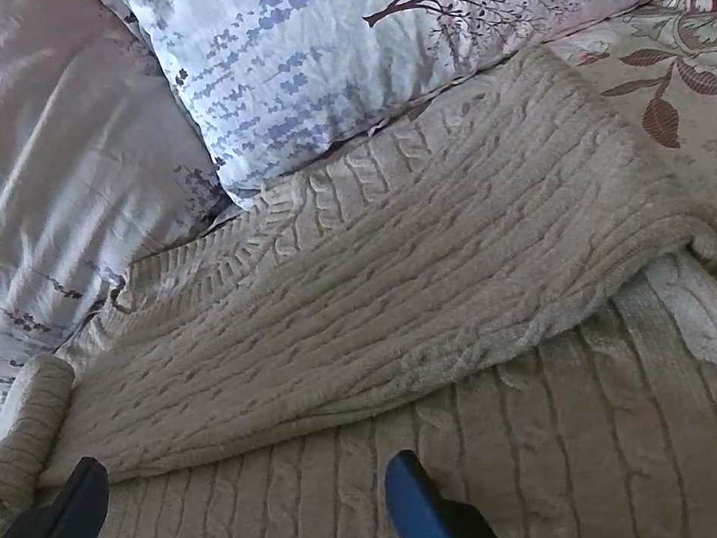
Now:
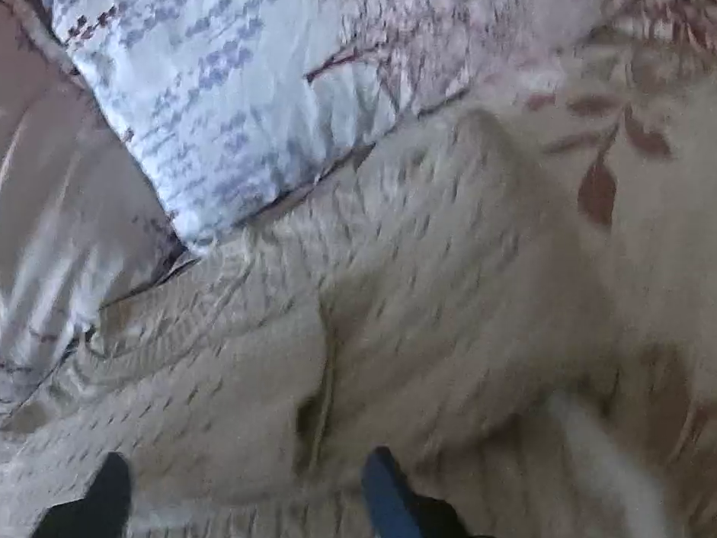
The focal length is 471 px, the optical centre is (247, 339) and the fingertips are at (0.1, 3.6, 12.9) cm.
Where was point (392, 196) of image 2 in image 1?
[455, 126]
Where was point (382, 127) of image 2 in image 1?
[440, 79]
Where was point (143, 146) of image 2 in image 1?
[195, 87]
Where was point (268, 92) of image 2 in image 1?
[329, 33]
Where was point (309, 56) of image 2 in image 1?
out of view
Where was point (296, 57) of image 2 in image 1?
[359, 0]
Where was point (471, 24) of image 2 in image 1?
out of view
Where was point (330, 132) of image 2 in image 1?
[389, 77]
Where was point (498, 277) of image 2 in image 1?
[582, 169]
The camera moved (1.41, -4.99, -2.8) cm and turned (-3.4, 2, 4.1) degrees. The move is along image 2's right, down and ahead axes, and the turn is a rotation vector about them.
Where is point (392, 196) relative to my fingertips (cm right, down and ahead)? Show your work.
Same point in image 1: (455, 126)
Lens distortion: too large to triangulate
Depth by eye ≈ 22.2 cm
Right of the camera ≈ 7.3 cm
Down from the camera ≈ -7.2 cm
From the fingertips = (right, down, depth) - fingertips = (7.3, -7.2, 22.2) - (0.1, 3.6, 12.9) = (7.2, -10.8, 9.3) cm
Between the fingers? no
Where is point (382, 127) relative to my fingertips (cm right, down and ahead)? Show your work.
Same point in image 1: (440, 79)
Lens distortion: too large to triangulate
Depth by eye ≈ 25.3 cm
Right of the camera ≈ 8.0 cm
Down from the camera ≈ -12.7 cm
From the fingertips = (right, down, depth) - fingertips = (8.0, -12.7, 25.3) - (0.1, 3.6, 12.9) = (7.9, -16.3, 12.4) cm
Between the fingers? no
